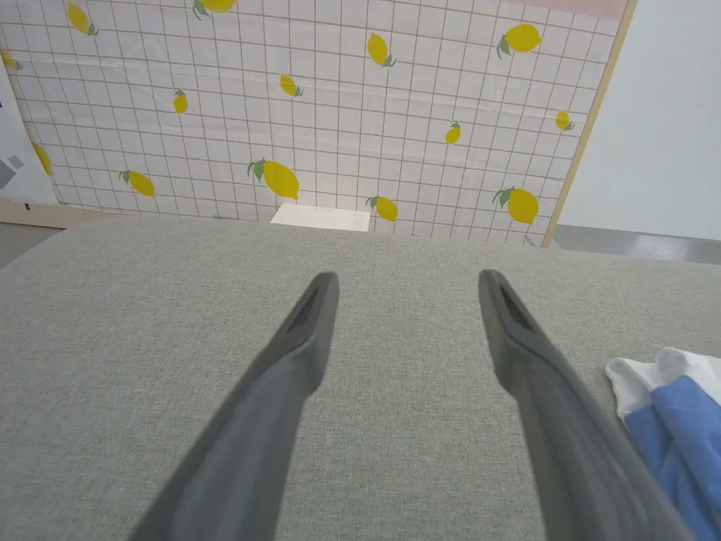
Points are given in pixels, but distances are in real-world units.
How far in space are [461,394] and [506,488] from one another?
0.058m

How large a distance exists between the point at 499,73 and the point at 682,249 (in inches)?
36.90

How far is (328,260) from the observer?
359 mm

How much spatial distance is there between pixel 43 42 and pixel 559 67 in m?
1.059

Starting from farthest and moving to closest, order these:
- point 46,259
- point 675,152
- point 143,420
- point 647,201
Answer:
point 647,201 > point 675,152 > point 46,259 > point 143,420

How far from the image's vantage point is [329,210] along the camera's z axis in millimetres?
935

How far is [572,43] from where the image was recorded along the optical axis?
677 millimetres

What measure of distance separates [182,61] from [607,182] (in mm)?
1133

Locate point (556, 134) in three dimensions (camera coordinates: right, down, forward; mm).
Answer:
(438, -306, 780)

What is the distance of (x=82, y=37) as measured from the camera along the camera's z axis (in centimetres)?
75.0

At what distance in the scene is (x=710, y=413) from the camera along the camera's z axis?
0.176 meters

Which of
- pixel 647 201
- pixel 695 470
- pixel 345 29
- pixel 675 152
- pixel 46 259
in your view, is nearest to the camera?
pixel 695 470

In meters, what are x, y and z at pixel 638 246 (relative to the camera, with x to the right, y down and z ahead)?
(0.907, -0.079, 1.122)

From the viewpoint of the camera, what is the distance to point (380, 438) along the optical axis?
0.207m

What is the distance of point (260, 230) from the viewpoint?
1.336 ft

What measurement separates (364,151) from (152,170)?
0.518 meters

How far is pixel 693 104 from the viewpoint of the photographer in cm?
86.7

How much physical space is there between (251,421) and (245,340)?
205 mm

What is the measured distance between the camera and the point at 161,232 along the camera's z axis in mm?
398

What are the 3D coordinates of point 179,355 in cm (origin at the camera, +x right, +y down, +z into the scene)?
(-11.8, 5.6, 25.3)

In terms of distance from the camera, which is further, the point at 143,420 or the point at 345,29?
the point at 345,29

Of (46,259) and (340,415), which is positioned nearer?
(340,415)

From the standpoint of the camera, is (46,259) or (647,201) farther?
(647,201)
